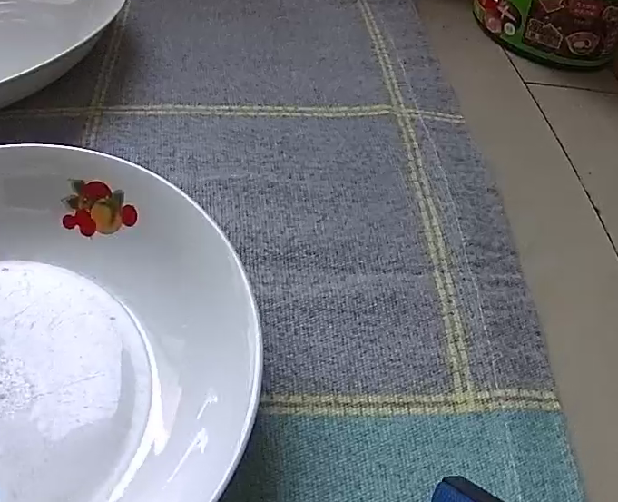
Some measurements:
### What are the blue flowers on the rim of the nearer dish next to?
They're not blue flowers; it's a red and yellow fruit design.

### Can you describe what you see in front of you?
A grey and teal cloth with pale yellow lines lies across a light tiled surface. A white dish with a fruit design sits on it at the left, with part of another white dish behind it. A green and brown container is partly visible at the top right, and a small piece of a dark blue object pokes in at the bottom edge.

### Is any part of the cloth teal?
Yes, the part nearest the bottom of the view is teal.

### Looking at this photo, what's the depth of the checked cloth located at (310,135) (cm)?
30.2

